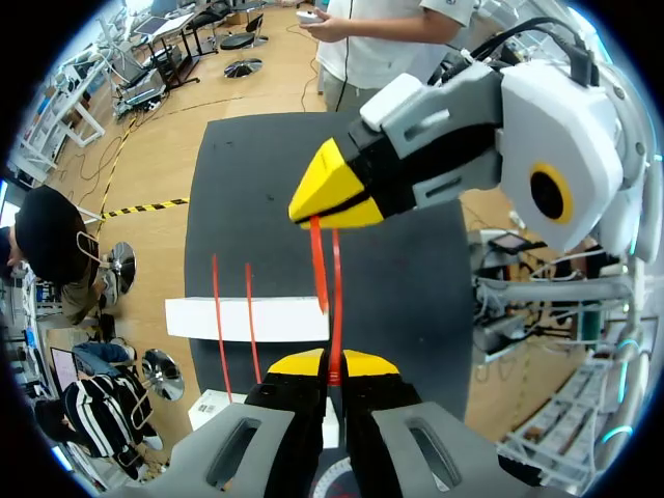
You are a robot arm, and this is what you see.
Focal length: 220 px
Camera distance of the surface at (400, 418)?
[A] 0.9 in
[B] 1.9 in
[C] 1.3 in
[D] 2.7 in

B

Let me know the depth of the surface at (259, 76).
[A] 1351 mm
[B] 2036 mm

A

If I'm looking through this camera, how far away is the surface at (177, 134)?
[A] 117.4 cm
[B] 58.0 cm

A

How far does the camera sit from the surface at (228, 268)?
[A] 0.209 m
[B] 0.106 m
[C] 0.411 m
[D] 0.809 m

C

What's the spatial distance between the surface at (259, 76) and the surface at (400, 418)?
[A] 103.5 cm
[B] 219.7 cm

B

